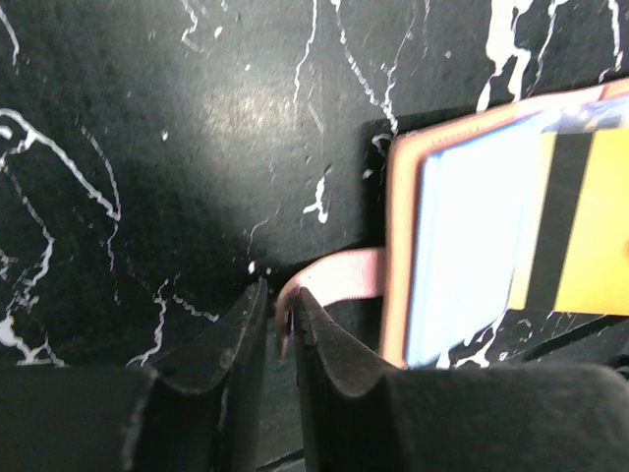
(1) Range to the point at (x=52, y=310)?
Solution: 11.9 cm.
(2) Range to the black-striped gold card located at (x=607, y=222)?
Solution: 17.5 cm.
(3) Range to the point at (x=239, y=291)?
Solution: 14.6 cm.
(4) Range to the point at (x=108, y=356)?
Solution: 13.4 cm.
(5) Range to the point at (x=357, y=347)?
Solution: 9.0 cm.
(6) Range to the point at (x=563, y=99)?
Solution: 16.6 cm.
